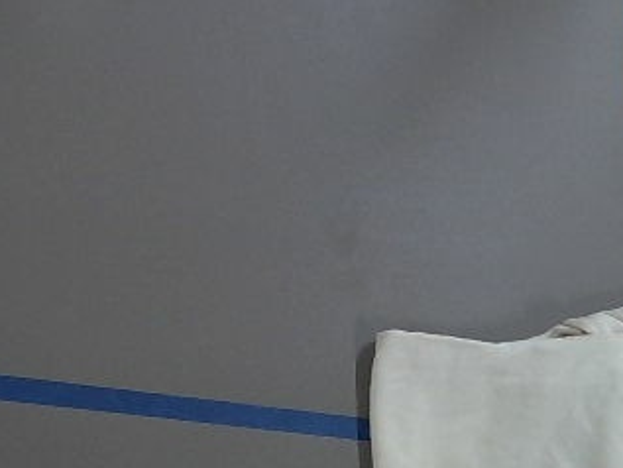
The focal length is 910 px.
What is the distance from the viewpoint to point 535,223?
0.469m

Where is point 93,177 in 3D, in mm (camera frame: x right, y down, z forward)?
(-94, -24, 395)

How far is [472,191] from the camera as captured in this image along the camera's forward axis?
0.463 meters

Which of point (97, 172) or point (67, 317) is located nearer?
point (67, 317)

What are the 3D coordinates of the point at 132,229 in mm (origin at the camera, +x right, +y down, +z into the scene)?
(-77, -2, 392)

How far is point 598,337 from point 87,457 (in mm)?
251

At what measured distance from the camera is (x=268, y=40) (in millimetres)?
454

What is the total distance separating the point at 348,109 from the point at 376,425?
0.157m

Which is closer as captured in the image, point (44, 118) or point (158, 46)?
point (44, 118)

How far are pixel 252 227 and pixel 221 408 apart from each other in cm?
8.5

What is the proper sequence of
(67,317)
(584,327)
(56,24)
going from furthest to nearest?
(584,327)
(56,24)
(67,317)

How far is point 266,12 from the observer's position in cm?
46.0

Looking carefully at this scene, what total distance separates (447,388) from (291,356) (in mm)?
73

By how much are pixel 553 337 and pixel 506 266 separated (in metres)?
0.041

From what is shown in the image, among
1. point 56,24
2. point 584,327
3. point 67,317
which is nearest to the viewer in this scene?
point 67,317

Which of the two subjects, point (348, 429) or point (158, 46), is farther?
point (158, 46)

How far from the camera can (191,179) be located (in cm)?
41.1

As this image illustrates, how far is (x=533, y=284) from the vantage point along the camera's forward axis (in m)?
0.455

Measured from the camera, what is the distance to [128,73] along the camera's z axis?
42.0 cm

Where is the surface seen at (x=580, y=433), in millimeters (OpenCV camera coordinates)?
(125, 92, 423)

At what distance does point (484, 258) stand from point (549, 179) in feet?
0.209

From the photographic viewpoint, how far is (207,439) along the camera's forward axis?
1.206 ft

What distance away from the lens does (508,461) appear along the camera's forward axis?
40.6cm
